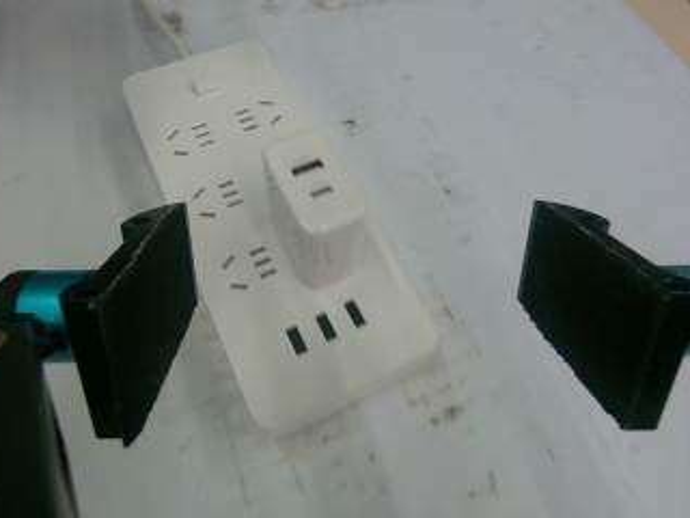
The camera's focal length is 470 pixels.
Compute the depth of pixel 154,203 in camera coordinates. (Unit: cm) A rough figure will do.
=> 26 cm
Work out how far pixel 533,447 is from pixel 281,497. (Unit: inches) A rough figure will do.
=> 4 in
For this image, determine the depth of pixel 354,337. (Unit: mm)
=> 200 mm
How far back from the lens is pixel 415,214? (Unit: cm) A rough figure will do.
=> 27 cm
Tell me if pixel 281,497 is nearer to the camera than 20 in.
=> Yes
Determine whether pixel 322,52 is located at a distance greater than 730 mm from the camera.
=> No
